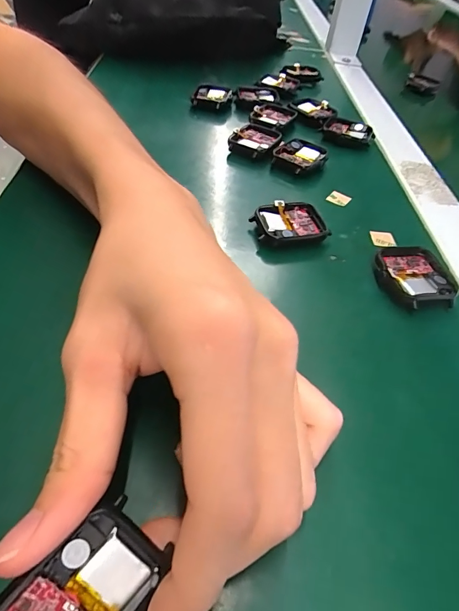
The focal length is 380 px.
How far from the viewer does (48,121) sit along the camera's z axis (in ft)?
0.744

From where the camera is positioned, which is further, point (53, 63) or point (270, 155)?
point (270, 155)

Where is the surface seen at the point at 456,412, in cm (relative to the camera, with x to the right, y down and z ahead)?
(10.5, 5.0, 17.6)

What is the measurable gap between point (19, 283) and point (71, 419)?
0.132 m

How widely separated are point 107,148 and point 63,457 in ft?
0.489

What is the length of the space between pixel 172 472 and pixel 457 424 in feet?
0.417

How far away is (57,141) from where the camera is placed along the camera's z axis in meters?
0.219

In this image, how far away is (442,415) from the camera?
0.176 meters

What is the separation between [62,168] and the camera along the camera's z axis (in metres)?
0.222

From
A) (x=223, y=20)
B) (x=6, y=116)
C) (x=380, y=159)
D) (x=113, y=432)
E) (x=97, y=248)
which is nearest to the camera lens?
(x=113, y=432)

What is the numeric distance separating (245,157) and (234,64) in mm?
232

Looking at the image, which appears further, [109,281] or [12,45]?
[12,45]

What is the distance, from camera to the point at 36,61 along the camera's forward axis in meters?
0.261

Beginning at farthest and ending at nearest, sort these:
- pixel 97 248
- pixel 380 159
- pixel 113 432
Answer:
pixel 380 159, pixel 97 248, pixel 113 432

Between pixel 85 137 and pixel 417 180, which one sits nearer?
pixel 85 137

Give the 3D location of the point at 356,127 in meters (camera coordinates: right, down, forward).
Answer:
(0.119, -0.167, 0.359)

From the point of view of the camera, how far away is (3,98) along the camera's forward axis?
0.831 feet

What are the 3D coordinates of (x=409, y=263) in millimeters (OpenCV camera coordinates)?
(109, -26, 232)

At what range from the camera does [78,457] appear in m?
0.110

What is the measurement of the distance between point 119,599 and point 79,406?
0.056 m

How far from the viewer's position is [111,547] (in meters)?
0.111

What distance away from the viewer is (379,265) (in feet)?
0.753

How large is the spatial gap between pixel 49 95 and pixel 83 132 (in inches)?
2.39
